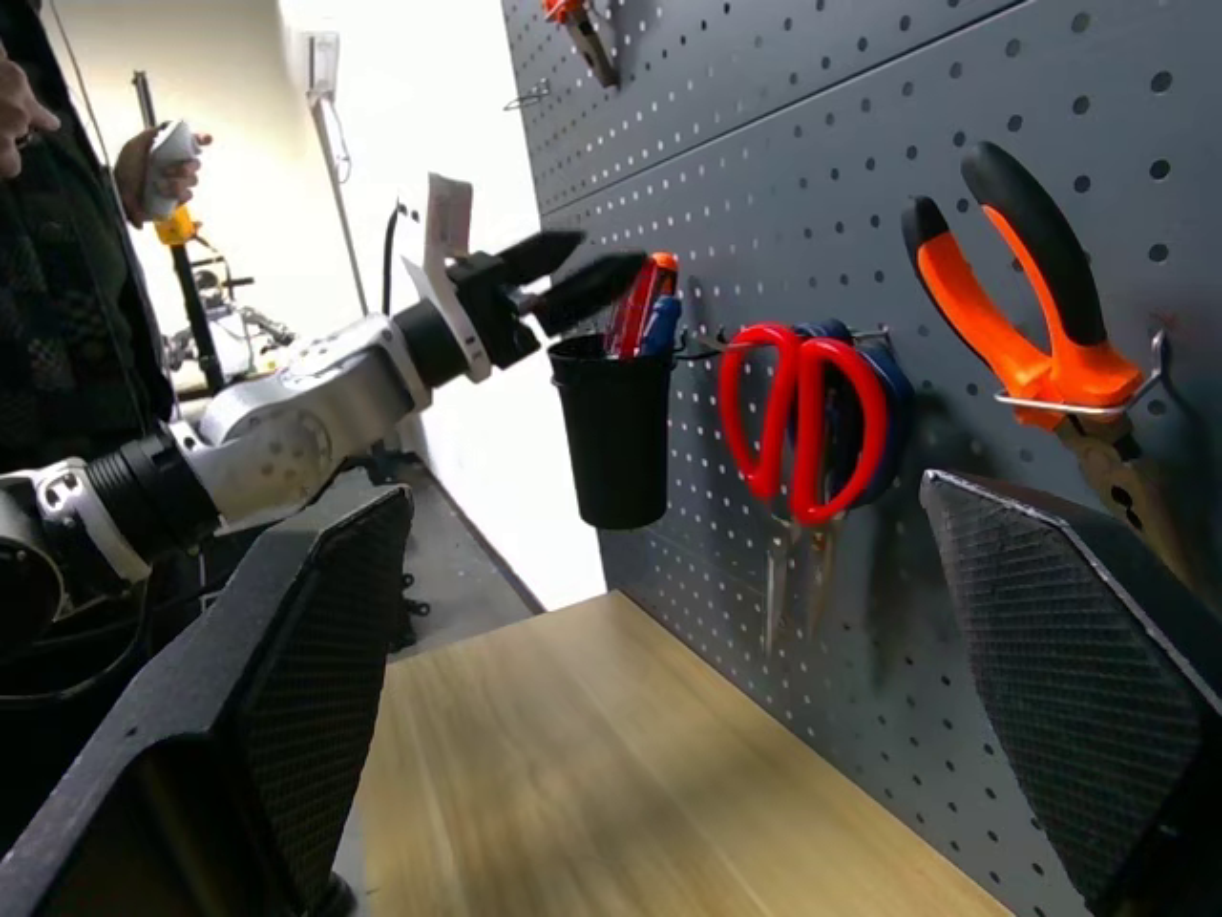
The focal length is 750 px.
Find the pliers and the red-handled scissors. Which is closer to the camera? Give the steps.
Pliers: pixel (1083, 373), depth ≈ 20.2 cm
Red-handled scissors: pixel (804, 363), depth ≈ 33.2 cm
Compare the depths: 20.2 < 33.2
Closer to the camera: pliers
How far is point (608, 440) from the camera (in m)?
0.474
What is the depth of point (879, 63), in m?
0.314
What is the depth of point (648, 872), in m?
0.435
